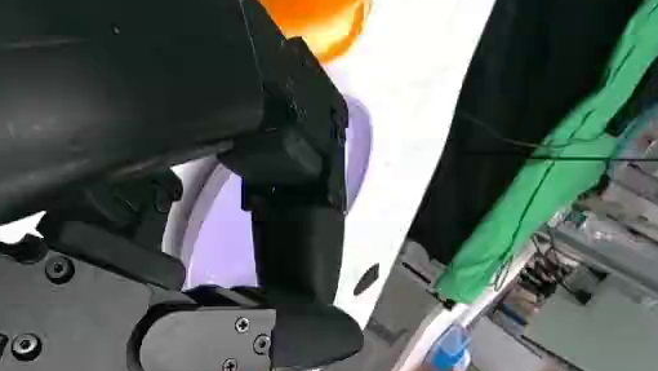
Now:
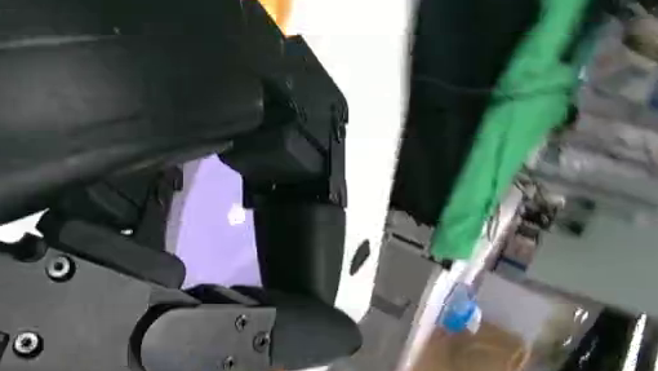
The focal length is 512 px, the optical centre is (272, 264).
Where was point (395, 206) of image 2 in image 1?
[412, 237]
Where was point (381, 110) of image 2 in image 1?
[424, 143]
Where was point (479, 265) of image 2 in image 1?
[478, 310]
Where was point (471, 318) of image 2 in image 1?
[459, 361]
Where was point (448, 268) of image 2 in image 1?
[449, 308]
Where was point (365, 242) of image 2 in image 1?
[375, 266]
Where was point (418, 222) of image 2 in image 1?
[431, 257]
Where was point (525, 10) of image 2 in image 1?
[588, 79]
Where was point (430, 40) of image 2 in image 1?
[485, 83]
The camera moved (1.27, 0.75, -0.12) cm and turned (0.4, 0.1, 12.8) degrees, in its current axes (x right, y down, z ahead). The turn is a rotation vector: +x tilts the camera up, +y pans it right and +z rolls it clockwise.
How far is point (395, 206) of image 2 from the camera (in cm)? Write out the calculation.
Same point in image 1: (412, 237)
Lens distortion: small
Corrected for the turn = (412, 237) rotated by (-0.4, -0.1, -12.8) degrees = (402, 210)
Parallax in x = 402 - 395 = 7 px, too small to triangulate
Depth by eye: about 94.9 cm
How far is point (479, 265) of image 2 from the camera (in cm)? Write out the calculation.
Same point in image 1: (478, 310)
Lens distortion: small
Corrected for the turn = (478, 310) rotated by (-0.4, -0.1, -12.8) degrees = (483, 267)
Parallax in x = 483 - 479 = 4 px, too small to triangulate
Depth by eye: about 156.1 cm
